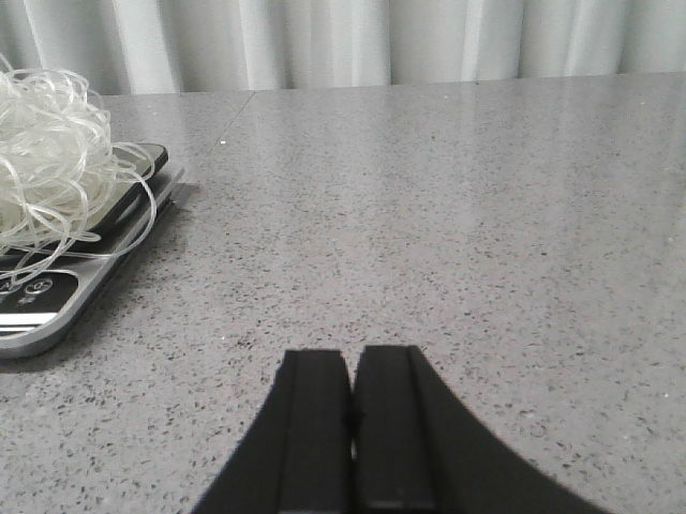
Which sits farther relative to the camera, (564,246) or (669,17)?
(669,17)

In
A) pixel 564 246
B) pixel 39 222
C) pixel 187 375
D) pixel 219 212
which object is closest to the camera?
pixel 187 375

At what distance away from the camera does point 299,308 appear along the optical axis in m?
0.259

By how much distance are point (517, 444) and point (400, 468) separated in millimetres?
125

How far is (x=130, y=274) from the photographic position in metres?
0.295

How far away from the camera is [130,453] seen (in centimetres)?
18.9

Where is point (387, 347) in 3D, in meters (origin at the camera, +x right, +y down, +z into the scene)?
(0.010, 0.021, 0.106)

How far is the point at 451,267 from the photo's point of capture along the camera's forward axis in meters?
0.285

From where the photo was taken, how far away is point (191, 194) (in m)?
0.389

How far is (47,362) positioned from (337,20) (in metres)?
0.541

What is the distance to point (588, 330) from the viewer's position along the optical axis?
0.235 metres

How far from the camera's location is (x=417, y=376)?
95 mm

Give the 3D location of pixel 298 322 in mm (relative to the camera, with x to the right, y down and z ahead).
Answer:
(-20, 37, 249)

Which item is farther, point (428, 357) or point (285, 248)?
point (285, 248)

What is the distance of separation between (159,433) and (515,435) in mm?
129

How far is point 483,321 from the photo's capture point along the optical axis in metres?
0.243

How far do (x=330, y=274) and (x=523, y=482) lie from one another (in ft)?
0.721

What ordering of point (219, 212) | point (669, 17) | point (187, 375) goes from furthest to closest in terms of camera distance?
point (669, 17) → point (219, 212) → point (187, 375)

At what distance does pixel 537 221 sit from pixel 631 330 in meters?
0.107

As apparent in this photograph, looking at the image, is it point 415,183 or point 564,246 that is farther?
point 415,183

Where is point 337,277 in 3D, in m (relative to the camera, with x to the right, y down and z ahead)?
(-0.001, 0.018, 0.281)

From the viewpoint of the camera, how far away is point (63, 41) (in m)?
0.658
